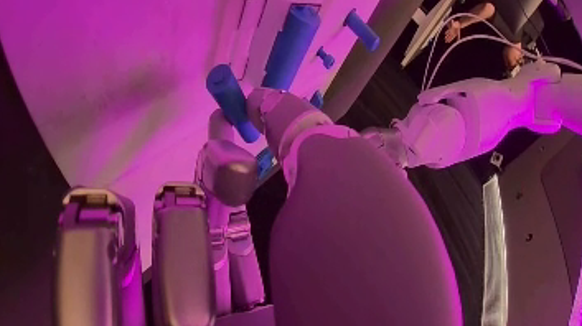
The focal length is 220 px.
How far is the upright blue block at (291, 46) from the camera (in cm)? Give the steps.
True size ≈ 2.4 cm
Endpoints: (274, 39), (306, 54)
Apparent size = √((306 - 274)² + (54 - 39)²) = 35 px
Distance from the camera = focal length × true size / apparent size = 220 × 2.4 / 35 = 15.1 cm
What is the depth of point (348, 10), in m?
0.21
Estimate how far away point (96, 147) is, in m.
0.11
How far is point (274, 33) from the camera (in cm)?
13.7
